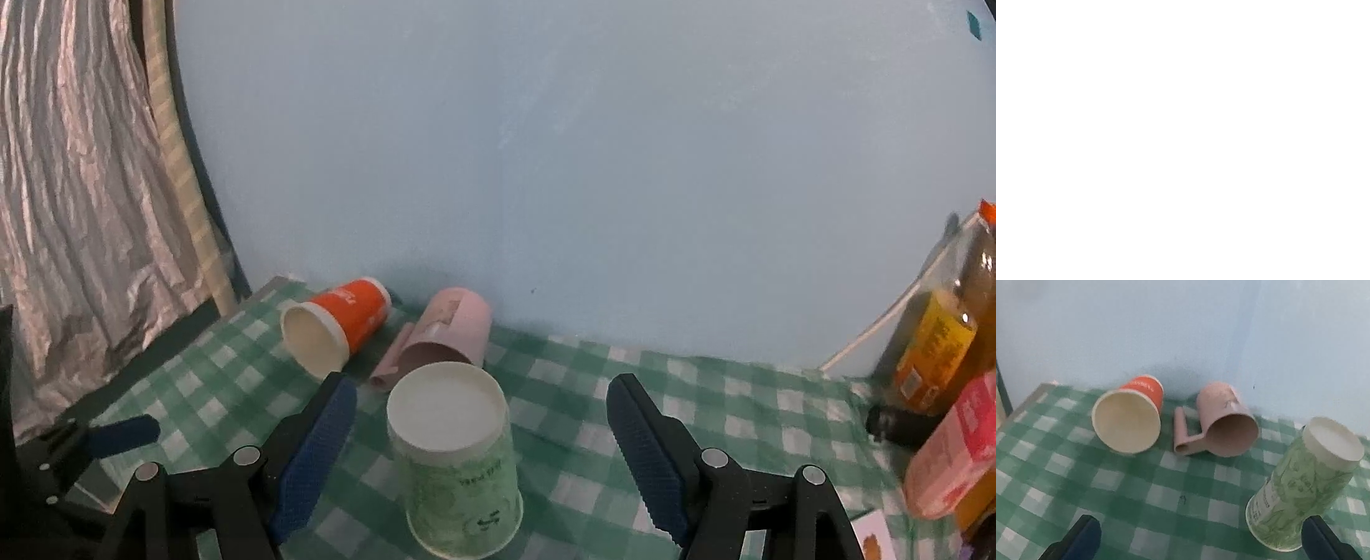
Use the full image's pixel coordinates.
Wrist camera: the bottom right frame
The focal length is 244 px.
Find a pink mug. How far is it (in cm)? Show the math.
Pixel: (1221, 430)
Edges: (1173, 418), (1256, 420)
Apparent size = √((1256 - 1173)² + (420 - 418)²) = 83 px
True size ≈ 11.8 cm
Depth = focal length · true size / apparent size = 244 · 11.8 / 83 = 34.7 cm
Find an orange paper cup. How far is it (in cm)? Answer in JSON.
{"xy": [1130, 420], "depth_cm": 29.5}
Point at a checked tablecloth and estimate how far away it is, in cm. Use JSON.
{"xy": [1161, 535], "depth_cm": 23.1}
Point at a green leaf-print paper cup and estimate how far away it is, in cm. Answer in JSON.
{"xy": [1301, 488], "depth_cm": 19.1}
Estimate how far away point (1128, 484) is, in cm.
27.0
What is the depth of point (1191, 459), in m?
0.320
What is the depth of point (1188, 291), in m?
0.307
